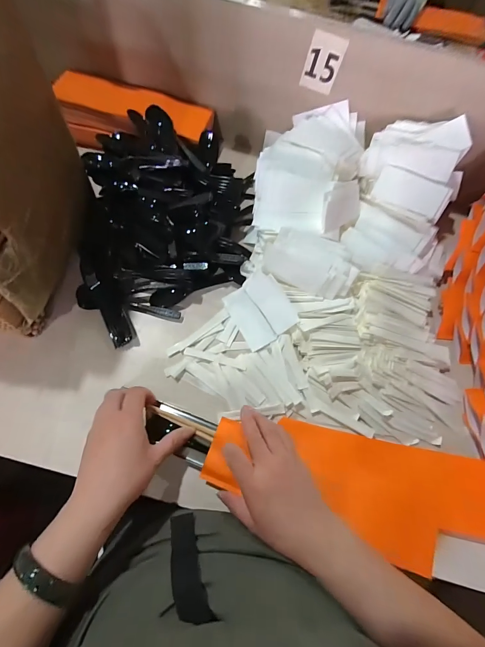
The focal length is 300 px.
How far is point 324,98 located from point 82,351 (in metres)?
0.546

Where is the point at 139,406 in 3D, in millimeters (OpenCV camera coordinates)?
(-120, 96, 350)

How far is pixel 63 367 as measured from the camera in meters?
0.412

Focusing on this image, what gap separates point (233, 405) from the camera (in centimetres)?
41.3

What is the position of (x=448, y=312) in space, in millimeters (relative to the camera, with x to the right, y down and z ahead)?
(336, -18, 490)

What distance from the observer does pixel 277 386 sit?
42.2 centimetres

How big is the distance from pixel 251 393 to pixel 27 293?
0.307 meters

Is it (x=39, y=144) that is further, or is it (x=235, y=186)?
(x=235, y=186)

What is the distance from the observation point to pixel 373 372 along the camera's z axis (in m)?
0.426

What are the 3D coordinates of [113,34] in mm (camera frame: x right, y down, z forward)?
(-206, -461, 479)

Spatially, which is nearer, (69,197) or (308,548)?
(308,548)

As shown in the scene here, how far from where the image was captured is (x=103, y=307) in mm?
437

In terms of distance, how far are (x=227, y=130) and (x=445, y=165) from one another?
376mm

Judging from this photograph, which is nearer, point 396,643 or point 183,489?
point 396,643

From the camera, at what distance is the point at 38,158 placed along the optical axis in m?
0.342

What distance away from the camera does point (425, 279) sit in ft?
1.553

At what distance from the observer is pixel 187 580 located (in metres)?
0.265

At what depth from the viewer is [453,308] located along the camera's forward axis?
0.486 m

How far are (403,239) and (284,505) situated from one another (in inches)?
16.01

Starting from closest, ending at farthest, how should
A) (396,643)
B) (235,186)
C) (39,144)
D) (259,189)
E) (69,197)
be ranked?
(396,643) < (39,144) < (69,197) < (259,189) < (235,186)

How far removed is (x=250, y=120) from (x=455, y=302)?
477 millimetres

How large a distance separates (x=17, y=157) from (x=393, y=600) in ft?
1.846

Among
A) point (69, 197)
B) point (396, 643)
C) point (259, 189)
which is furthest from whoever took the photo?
point (259, 189)
